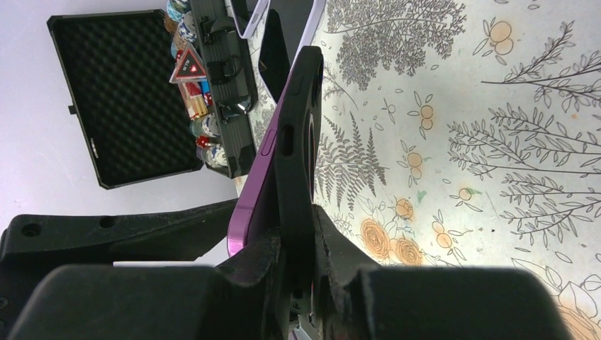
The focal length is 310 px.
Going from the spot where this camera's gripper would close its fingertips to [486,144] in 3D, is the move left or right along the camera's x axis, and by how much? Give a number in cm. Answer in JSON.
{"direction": "right", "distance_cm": 10.5}

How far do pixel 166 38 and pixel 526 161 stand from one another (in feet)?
2.184

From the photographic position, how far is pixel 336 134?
300 mm

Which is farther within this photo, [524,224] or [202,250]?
[202,250]

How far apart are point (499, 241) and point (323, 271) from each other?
0.512 feet

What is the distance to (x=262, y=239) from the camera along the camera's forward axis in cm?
9.8

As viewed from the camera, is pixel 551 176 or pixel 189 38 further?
pixel 189 38

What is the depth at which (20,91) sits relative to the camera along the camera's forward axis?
22.66 inches

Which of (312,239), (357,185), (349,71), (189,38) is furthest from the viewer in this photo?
(189,38)

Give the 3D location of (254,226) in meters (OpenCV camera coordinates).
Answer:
(-0.018, 0.019, 0.111)

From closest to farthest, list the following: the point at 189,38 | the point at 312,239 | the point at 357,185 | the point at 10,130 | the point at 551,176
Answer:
the point at 312,239 < the point at 551,176 < the point at 357,185 < the point at 189,38 < the point at 10,130

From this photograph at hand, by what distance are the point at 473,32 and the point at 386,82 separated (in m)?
0.070

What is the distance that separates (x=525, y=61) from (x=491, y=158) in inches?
2.07

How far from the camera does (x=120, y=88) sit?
0.605 m

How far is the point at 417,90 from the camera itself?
205 mm

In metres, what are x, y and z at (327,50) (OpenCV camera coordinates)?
(0.022, -0.112, 0.278)

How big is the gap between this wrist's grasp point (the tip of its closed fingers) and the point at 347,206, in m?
0.173

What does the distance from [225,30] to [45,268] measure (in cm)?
38.0

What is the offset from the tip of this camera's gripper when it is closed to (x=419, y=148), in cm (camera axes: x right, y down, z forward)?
(8.2, -3.6, 6.6)

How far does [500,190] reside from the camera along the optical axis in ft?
0.567

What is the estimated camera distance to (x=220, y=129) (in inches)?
18.76

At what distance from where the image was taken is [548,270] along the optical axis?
16.1 centimetres

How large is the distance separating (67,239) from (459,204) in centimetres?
22.7

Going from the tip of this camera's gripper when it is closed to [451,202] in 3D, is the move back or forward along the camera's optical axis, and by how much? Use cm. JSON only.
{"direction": "forward", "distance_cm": 5.4}

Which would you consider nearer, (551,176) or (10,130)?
(551,176)

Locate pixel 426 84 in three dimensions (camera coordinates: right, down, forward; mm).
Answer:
(80, -58, 198)

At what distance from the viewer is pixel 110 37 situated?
0.588 m
